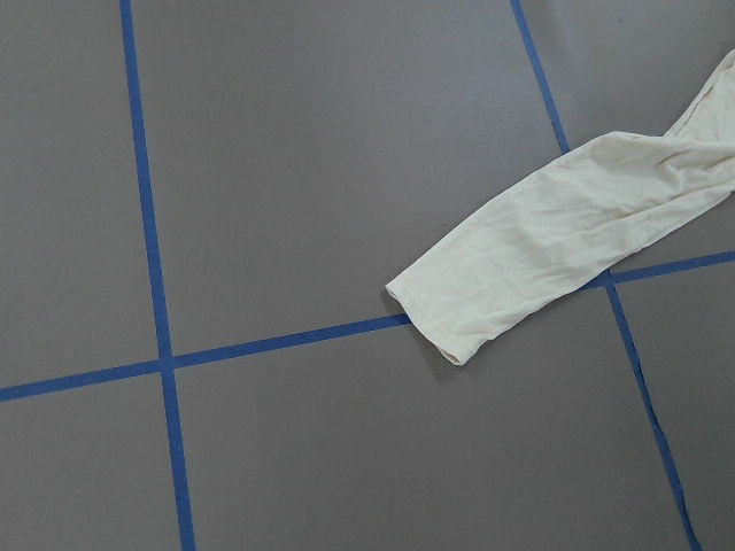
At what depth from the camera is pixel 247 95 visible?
498 mm

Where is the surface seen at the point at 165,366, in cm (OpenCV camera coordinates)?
(-16.0, 7.0, 42.3)

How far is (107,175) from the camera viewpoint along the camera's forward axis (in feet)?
1.502

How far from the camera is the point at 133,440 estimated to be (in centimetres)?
40.6

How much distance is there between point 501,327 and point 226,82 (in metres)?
0.337

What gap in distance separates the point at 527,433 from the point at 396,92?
33.9 centimetres

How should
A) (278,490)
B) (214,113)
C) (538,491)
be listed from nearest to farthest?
(278,490) < (538,491) < (214,113)

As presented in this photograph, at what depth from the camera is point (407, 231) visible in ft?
1.592

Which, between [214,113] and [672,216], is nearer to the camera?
[214,113]

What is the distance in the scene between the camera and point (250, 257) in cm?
45.7

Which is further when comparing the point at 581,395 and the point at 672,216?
the point at 672,216

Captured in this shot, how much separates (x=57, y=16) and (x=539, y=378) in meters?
0.548

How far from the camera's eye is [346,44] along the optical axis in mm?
529

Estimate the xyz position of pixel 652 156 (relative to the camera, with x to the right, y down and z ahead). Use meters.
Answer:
(0.289, -0.124, 0.541)

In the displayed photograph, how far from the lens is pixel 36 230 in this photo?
43.6cm

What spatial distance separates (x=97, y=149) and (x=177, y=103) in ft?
0.265

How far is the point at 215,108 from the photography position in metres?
0.490

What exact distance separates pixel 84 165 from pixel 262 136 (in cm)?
15.4

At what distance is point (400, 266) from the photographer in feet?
1.560

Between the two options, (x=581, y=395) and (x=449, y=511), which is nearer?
(x=449, y=511)

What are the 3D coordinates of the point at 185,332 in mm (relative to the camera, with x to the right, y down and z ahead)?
(-148, 43, 433)

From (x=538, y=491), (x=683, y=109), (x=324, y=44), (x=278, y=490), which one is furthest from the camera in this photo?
(x=683, y=109)

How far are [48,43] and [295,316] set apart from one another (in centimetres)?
33.8
